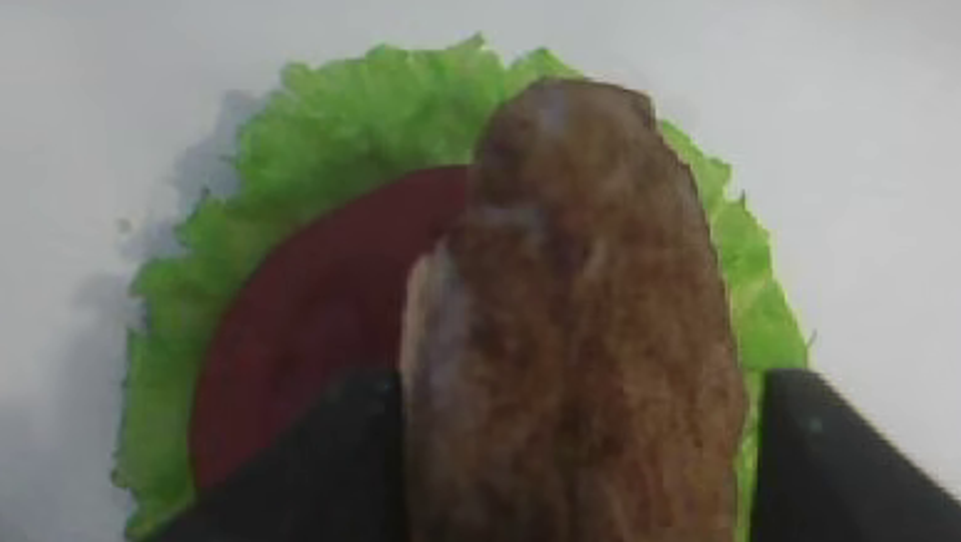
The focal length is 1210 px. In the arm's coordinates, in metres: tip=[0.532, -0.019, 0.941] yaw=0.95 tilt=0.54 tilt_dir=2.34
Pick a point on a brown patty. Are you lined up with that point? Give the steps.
Brown patty: pixel (574, 448)
Going straight down, the gripper lands at: (585, 460)
Gap right in the picture ≈ -0.003 m
Gap up in the picture ≈ 0.002 m
Picture right, in the arm's axes = (cos(yaw), sin(yaw)) = (cos(0.95), sin(0.95)) = (0.582, 0.813)
Picture up, in the arm's axes = (-sin(yaw), cos(yaw)) = (-0.813, 0.582)
Move = gap right × picture right + gap up × picture up = -0.003 × (0.582, 0.813) + 0.002 × (-0.813, 0.582) = (-0.003, -0.001) m
Goal = tip + move = (0.532, -0.019) + (-0.003, -0.001) = (0.529, -0.020) m
Distance to move = √((-0.003)² + (-0.001)²) = 0.003 m
Lined up (within 0.02 m)? 0.003 < 0.02, so yes
